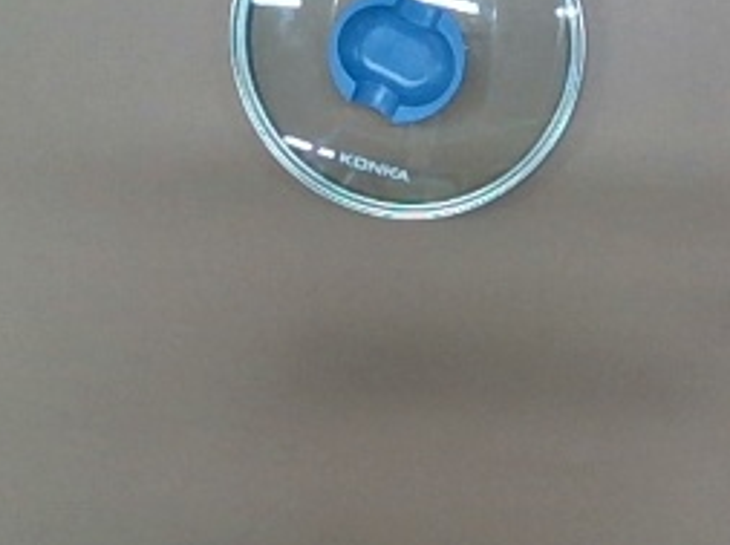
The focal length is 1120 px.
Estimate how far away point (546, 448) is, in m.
0.600
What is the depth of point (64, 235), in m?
0.566
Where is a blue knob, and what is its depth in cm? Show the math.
Location: (396, 44)
Opposite edges: (336, 23), (460, 85)
Span in pixels = √((460 - 336)² + (85 - 23)²) = 139 px
Real span ≈ 6.5 cm
Depth = focal length × real span / span in pixels = 1120 × 6.5 / 139 = 52.4 cm
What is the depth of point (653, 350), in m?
0.587
